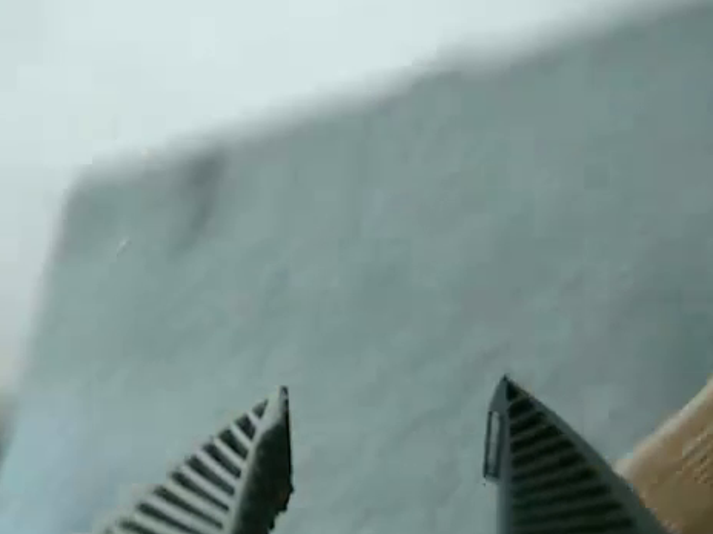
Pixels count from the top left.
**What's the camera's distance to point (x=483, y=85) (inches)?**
It's about 16.9 in away.

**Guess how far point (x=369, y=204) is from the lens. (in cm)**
41.9 cm.

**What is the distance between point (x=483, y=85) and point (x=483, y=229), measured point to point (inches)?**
My estimate is 3.9 in.

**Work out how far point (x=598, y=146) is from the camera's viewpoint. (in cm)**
Approximately 39.1 cm.

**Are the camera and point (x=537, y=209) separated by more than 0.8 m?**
no

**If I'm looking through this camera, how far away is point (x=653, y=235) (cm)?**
Somewhere near 36.2 cm.

